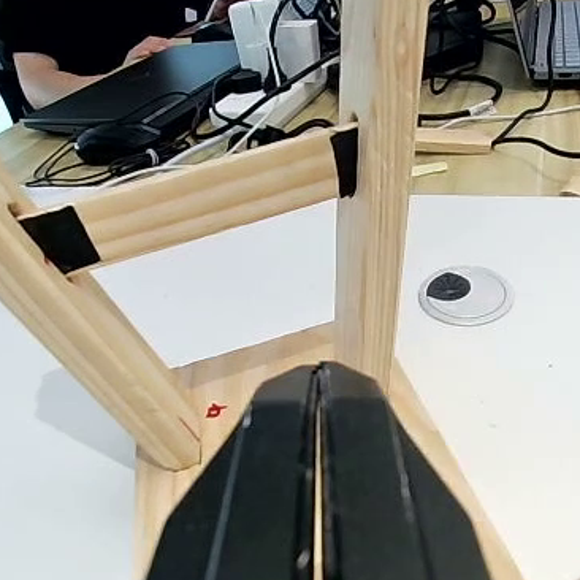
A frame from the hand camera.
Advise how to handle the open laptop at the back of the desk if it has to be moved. Unplug cables, lift with both hands
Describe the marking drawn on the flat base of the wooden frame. It is a small red hand-drawn mark, like a little loop with lines through it.
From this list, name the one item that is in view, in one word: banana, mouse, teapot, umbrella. Mouse
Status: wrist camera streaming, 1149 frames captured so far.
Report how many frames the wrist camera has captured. 1149 frames
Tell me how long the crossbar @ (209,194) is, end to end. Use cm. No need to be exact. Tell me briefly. The true length of the crossbar @ (209,194), not its pixel size, is 11 centimetres.
